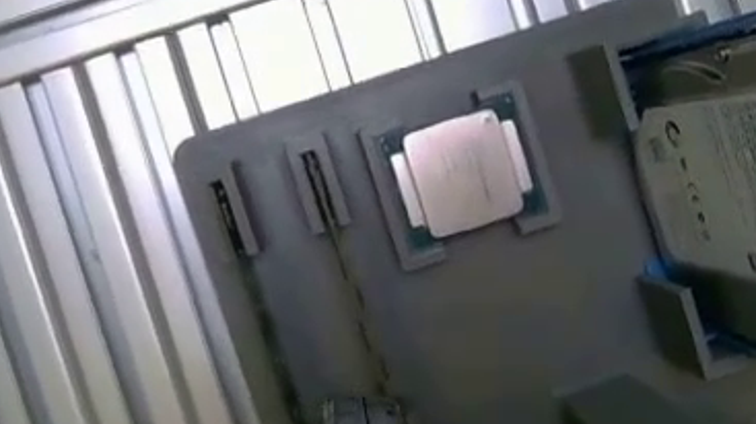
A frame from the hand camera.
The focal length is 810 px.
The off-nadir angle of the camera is 6 deg.
